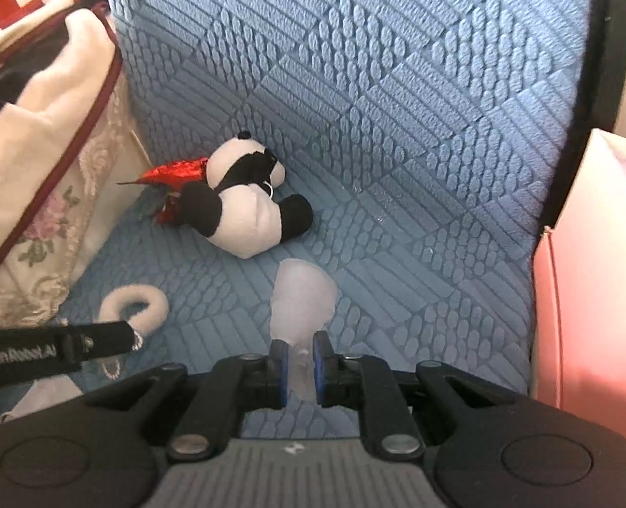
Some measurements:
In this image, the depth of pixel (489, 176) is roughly 22.7 centimetres.
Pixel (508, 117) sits 19.3 centimetres from the camera.
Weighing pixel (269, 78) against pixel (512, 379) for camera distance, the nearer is pixel (512, 379).
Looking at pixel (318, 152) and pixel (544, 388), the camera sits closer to pixel (544, 388).
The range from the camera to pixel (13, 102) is 19.3 centimetres.
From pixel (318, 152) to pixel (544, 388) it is 23.5 centimetres.
